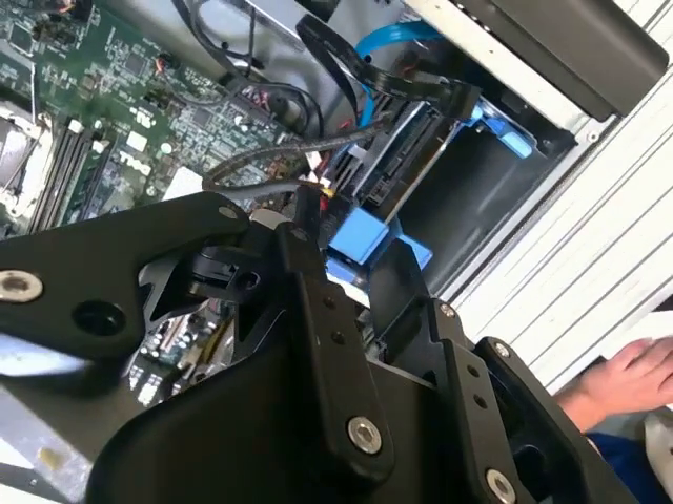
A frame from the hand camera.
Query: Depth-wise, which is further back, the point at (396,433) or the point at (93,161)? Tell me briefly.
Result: The point at (93,161), by depth.
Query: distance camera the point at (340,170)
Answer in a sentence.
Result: The camera is 28.3 centimeters from the point at (340,170).
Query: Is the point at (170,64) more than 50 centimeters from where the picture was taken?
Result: no
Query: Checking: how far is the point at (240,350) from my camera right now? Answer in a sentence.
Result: I'd say 10.5 centimeters.
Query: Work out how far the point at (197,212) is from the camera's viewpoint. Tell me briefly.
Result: About 10.2 centimeters from the camera.
